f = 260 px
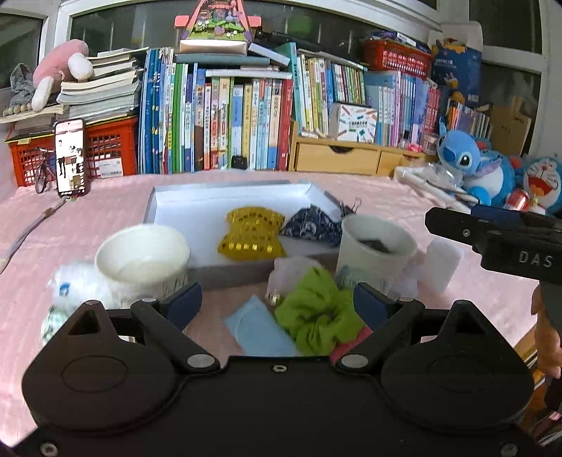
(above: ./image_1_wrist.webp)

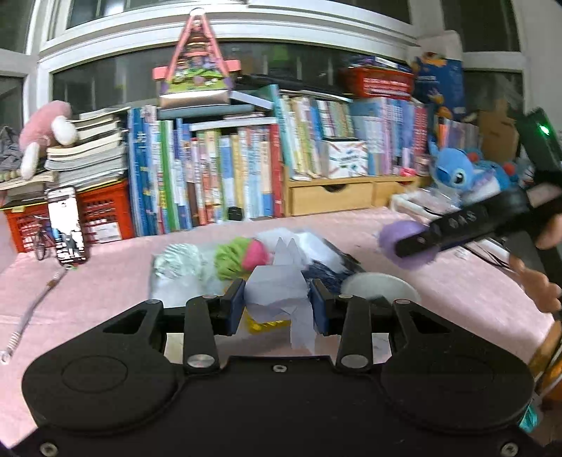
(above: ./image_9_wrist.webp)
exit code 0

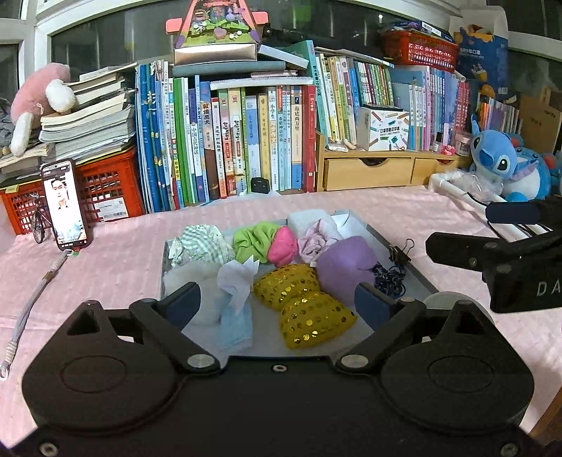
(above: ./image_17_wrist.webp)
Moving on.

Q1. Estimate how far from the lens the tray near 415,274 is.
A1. About 29.7 centimetres.

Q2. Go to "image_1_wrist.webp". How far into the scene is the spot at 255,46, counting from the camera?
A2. Its depth is about 50.3 centimetres.

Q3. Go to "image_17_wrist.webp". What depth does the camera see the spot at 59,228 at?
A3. Around 35.7 centimetres.

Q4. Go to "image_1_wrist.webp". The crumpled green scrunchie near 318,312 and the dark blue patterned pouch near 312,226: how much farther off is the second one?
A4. Looks like 15.7 centimetres.

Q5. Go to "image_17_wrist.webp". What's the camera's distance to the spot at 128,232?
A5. Looks like 41.9 centimetres.

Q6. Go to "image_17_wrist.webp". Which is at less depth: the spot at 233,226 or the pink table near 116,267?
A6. The pink table near 116,267, by the look of it.

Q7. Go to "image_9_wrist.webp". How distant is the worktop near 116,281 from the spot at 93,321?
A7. Around 10.5 centimetres.

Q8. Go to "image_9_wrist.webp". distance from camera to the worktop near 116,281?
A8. Roughly 38.2 centimetres from the viewpoint.

